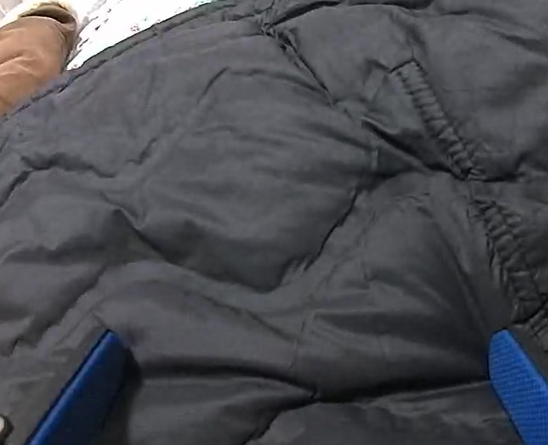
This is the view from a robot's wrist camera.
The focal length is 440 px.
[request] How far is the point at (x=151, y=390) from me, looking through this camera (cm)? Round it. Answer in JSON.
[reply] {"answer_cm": 11}
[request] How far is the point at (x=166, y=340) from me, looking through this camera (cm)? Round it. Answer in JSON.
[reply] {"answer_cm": 12}
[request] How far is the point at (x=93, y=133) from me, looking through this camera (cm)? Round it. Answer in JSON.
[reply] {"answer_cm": 17}
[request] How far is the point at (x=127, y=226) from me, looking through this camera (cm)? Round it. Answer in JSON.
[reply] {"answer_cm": 14}
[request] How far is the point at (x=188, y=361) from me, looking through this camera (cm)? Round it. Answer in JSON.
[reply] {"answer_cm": 12}
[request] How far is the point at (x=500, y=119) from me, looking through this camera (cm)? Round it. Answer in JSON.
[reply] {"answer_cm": 12}
